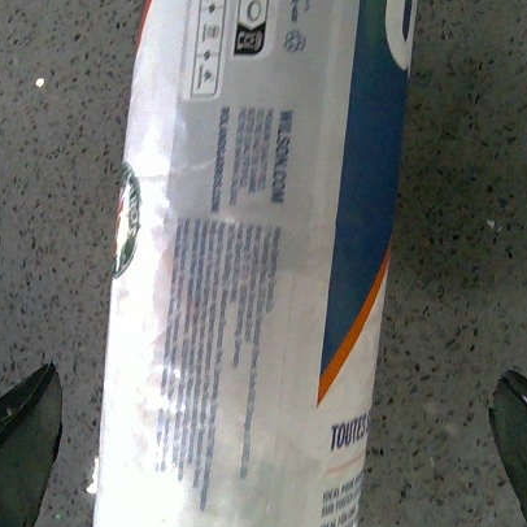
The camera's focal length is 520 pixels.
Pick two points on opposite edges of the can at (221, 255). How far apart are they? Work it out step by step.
True size ≈ 6.7 cm
Edge pixels: (117, 244), (386, 273)
Apparent size = sqrt((386 - 117)^2 + (273 - 244)^2) = 271 px
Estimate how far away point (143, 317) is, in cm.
12.1
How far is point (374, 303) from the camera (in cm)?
12.4
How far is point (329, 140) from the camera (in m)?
0.11
